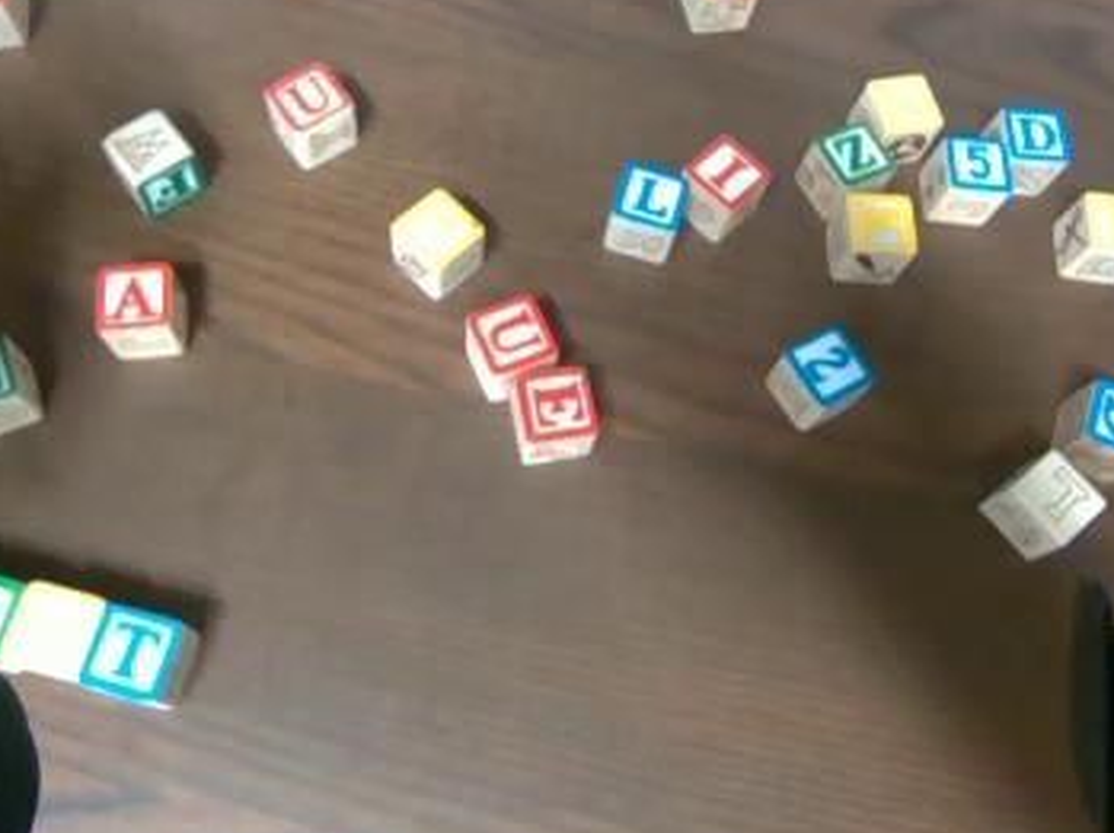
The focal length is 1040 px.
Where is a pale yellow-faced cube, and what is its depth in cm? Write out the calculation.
Location: (1102, 237)
Endpoints: (1104, 193), (1104, 282)
Apparent size = 282 - 193 = 89 px
Real size ≈ 4.2 cm
Distance = focal length × real size / apparent size = 1040 × 4.2 / 89 = 49.1 cm
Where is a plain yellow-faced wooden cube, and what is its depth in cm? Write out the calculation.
Location: (52, 630)
Endpoints: (38, 673), (67, 588)
Apparent size = √((67 - 38)² + (673 - 588)²) = 90 px
Real size ≈ 3.1 cm
Distance = focal length × real size / apparent size = 1040 × 3.1 / 90 = 35.8 cm
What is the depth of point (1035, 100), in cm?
54.1
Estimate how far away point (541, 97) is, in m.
0.517
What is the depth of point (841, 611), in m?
0.428
